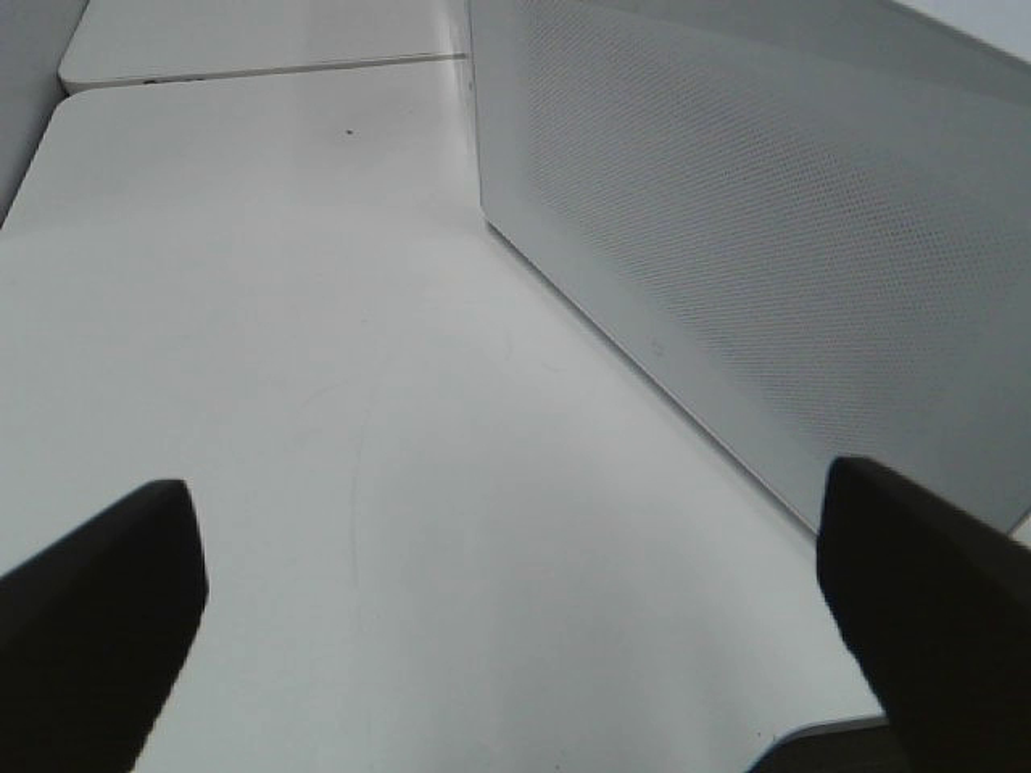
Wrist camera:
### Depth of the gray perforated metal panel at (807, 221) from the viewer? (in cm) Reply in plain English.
From where the picture was taken, the gray perforated metal panel at (807, 221) is about 29.6 cm away.

